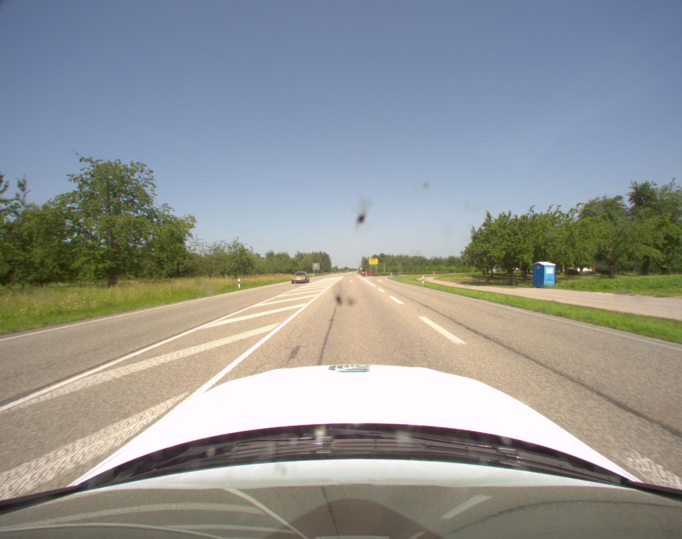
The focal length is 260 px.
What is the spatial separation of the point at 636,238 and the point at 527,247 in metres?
13.5

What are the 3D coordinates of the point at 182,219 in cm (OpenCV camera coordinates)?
(-1558, -455, 2438)

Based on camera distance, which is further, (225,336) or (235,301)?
(235,301)

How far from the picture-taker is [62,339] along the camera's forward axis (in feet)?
19.7

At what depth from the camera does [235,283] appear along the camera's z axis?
1024 inches

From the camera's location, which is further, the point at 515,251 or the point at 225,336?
the point at 515,251

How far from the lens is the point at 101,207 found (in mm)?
18672

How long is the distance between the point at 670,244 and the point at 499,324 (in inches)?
1817

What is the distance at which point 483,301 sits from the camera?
37.8 ft

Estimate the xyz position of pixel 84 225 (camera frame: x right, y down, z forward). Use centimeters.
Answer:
(-1808, -289, 1765)

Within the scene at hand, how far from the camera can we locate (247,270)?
50676mm

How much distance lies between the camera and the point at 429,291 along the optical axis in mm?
16954

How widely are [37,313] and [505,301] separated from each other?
57.8 feet

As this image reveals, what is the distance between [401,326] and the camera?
6.68 meters

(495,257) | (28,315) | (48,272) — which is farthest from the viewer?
(495,257)

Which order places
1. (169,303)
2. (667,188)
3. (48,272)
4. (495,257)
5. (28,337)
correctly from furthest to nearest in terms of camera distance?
(667,188), (495,257), (48,272), (169,303), (28,337)

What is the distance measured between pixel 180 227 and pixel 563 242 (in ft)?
119

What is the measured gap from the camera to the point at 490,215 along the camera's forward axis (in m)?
28.2

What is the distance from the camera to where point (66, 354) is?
15.9 feet

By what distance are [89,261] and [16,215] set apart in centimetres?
715

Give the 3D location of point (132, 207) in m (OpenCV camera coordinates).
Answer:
(-17.28, -4.85, 20.64)

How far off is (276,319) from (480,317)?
621 cm

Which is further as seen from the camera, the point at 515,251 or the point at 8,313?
the point at 515,251
